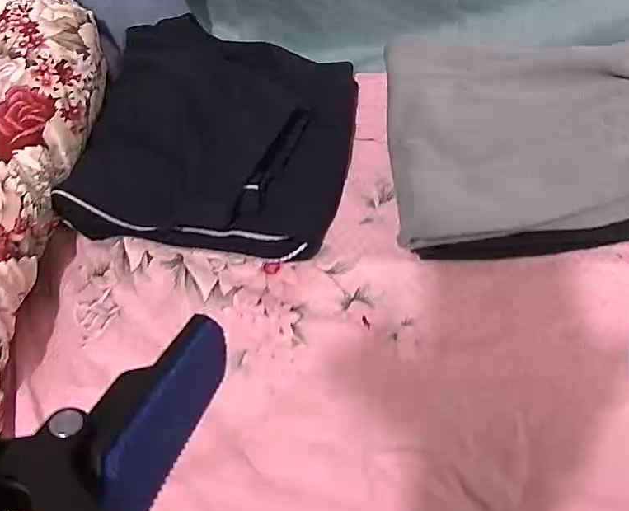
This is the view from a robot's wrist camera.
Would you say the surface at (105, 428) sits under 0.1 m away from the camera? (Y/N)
Y
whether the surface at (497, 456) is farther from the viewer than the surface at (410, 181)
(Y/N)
N
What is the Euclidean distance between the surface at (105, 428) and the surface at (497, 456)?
approx 0.276 m
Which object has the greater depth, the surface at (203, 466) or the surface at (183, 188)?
My answer is the surface at (183, 188).
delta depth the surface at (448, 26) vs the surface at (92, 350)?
I'd say 0.068 m.
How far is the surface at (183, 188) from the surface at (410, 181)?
approx 0.190 m
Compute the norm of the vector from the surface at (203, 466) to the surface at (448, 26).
It's about 0.447 m.
